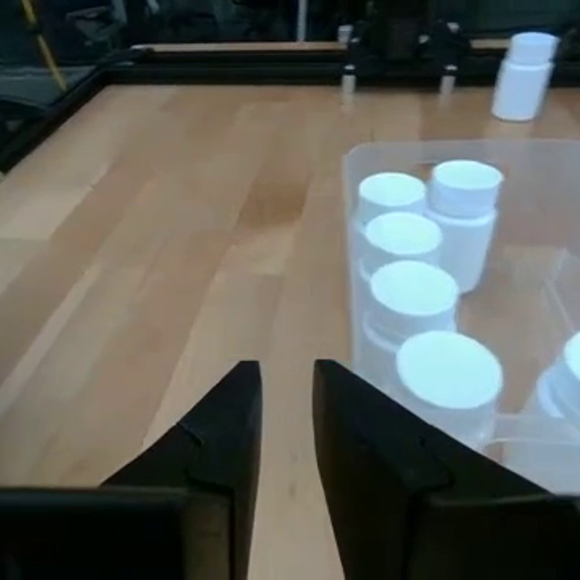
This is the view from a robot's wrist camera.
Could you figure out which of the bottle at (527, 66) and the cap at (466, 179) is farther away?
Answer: The bottle is farther.
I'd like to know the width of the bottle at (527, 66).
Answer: I'd say 4.5cm.
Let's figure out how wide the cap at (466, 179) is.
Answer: About 3.4cm.
